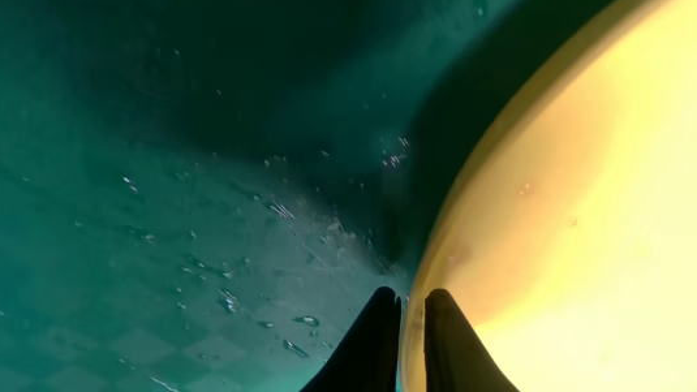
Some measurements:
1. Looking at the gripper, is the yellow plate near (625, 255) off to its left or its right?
Right.
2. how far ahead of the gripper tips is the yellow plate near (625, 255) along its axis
1.8 centimetres.
